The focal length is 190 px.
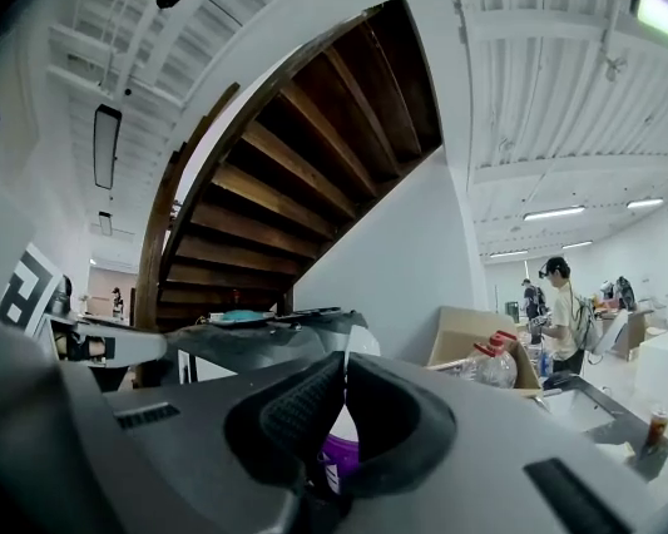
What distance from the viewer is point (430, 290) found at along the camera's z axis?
4.464 ft

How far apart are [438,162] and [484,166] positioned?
880 millimetres

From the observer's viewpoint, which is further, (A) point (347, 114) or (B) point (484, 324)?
(B) point (484, 324)

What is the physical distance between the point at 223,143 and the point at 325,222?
104.0cm

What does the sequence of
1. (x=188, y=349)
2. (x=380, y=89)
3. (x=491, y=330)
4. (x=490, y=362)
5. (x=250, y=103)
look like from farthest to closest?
(x=491, y=330), (x=380, y=89), (x=250, y=103), (x=490, y=362), (x=188, y=349)

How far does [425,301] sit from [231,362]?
1343mm

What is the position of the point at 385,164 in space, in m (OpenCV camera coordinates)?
(0.403, -0.819, 1.360)

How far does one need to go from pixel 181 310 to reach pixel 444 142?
8.715 ft

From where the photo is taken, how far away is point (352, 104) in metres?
0.85

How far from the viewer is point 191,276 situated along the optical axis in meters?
1.25

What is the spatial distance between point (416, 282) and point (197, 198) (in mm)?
1562

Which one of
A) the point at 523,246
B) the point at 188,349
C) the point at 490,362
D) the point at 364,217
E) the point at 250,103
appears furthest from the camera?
the point at 523,246

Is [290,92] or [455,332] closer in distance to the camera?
[290,92]

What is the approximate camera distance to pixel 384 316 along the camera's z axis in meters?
1.51

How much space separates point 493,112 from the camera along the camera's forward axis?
0.97 m

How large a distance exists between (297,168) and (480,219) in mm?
3614

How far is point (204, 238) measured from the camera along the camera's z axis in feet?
3.84

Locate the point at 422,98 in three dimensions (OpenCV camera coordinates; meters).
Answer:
(0.618, -1.213, 0.988)

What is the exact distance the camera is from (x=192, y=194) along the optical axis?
0.84m

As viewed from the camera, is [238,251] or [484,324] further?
[238,251]

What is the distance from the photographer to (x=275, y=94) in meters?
0.63

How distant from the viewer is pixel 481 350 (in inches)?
23.05

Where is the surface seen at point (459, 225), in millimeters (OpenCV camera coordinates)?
(995, -333, 1302)
